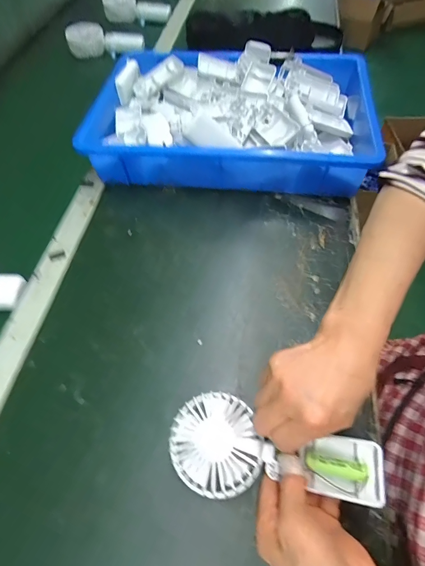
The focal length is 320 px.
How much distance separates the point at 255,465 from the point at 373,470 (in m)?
0.10

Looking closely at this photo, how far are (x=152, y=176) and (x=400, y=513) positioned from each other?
510 mm

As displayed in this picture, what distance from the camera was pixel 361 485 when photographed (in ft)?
0.85

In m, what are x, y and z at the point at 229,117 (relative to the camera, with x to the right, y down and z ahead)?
(0.025, -0.247, 0.481)

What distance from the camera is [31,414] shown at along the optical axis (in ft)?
1.13

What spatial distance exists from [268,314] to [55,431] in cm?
26.9

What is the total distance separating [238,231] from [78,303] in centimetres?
23.7

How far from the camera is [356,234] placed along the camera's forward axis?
1.515ft

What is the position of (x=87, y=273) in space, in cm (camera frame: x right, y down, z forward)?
(-16.6, -1.3, 42.6)

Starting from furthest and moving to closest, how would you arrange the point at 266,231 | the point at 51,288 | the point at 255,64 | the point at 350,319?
1. the point at 255,64
2. the point at 266,231
3. the point at 51,288
4. the point at 350,319

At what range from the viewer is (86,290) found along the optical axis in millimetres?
410

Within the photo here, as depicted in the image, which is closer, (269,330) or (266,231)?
(269,330)

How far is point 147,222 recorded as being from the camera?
0.48 metres

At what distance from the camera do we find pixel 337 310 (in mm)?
280

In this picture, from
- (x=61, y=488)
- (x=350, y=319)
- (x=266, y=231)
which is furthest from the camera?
(x=266, y=231)

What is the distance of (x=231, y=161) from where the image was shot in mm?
447

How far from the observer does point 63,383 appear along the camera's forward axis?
1.188 ft

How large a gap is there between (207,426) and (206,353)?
98 mm

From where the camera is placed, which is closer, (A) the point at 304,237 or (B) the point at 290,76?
(A) the point at 304,237

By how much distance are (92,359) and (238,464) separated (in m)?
0.20

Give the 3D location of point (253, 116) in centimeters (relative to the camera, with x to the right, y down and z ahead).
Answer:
(6.3, -25.6, 49.2)

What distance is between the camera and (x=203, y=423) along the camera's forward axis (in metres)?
0.29

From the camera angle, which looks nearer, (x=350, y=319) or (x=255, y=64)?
(x=350, y=319)
